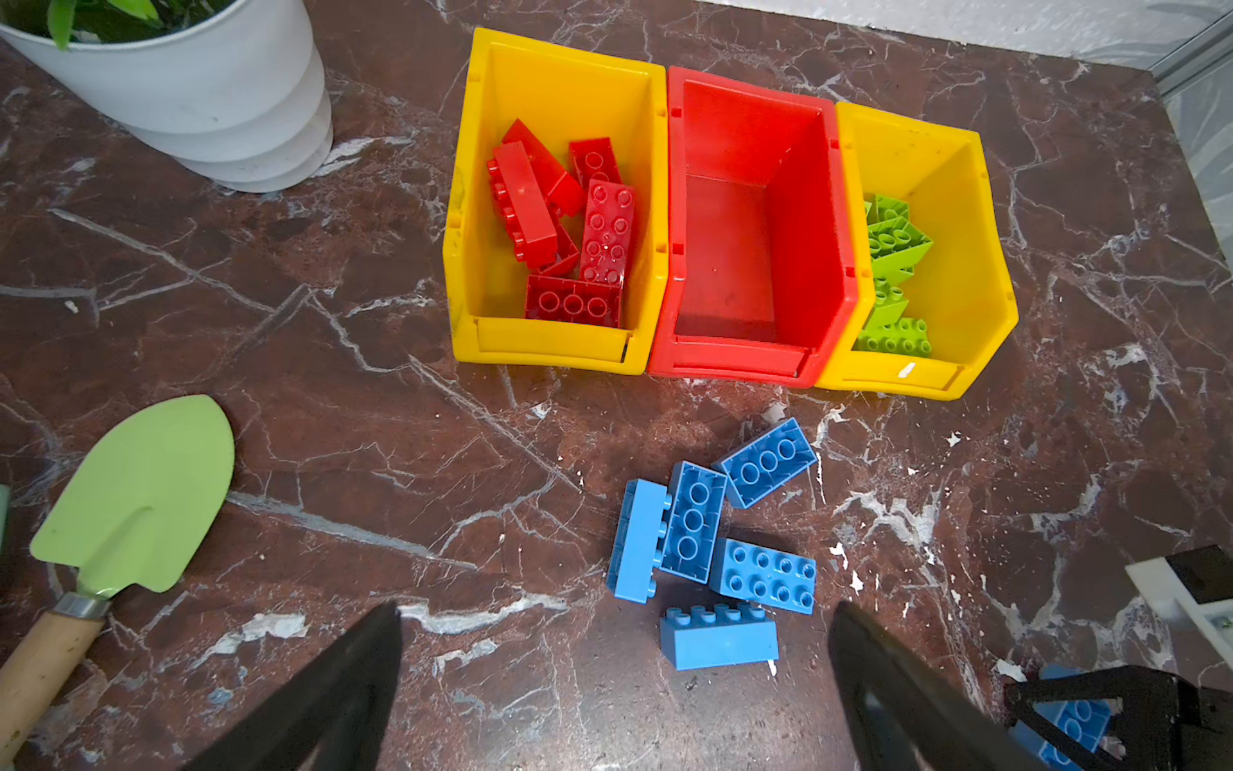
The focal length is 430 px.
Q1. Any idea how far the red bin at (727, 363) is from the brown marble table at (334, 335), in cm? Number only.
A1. 25.7

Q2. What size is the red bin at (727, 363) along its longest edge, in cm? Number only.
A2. 18.3

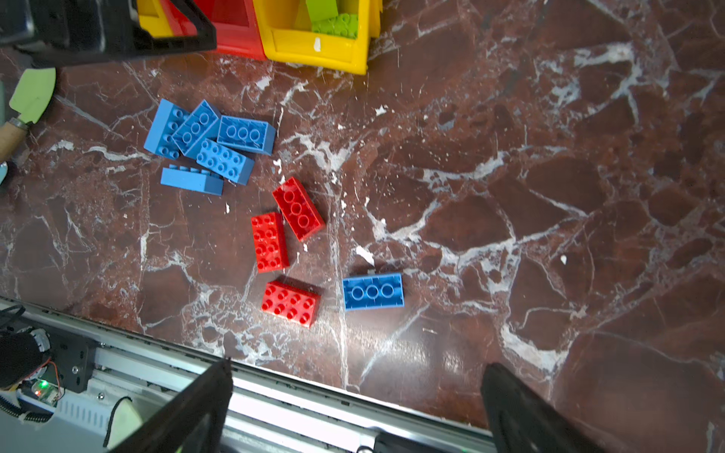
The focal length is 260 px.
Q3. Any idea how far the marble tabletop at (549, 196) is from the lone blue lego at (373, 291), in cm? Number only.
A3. 20.4

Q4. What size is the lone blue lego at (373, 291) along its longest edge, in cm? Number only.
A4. 6.5

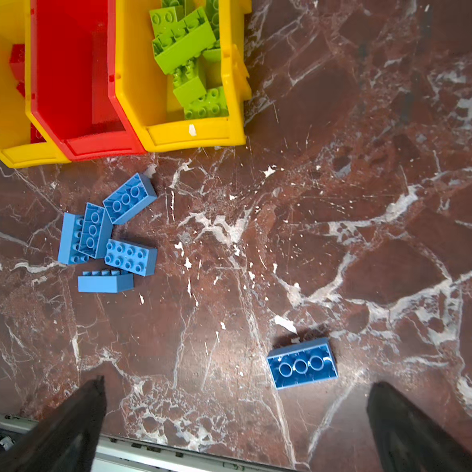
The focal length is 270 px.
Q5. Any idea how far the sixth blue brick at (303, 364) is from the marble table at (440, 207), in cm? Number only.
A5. 19.1

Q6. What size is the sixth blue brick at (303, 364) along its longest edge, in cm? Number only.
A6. 6.6

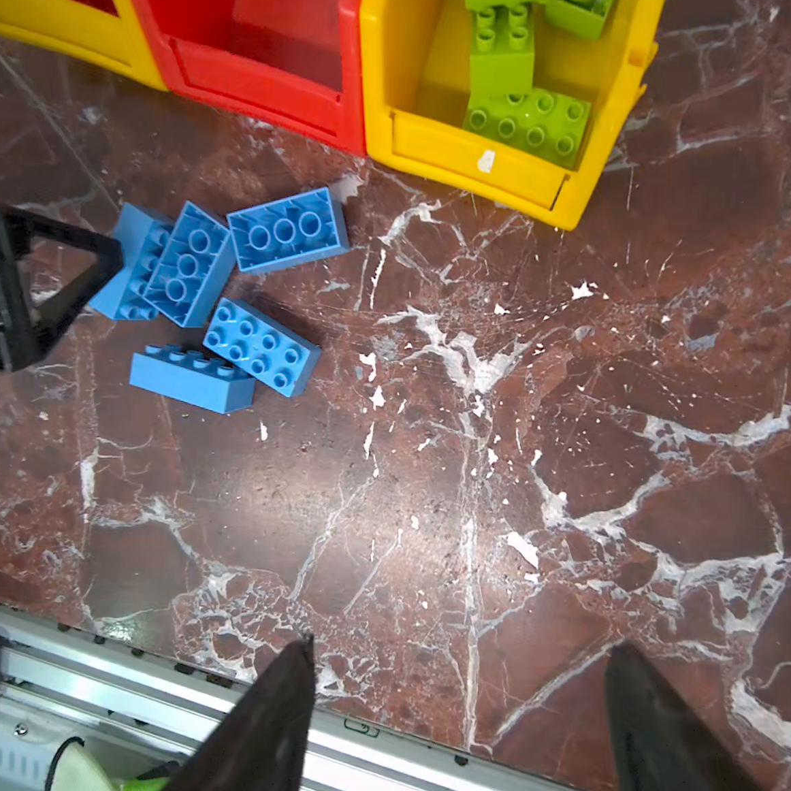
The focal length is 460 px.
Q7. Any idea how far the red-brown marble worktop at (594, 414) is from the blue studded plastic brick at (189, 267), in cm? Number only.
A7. 26.6

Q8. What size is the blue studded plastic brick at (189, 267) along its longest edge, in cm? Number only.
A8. 6.5

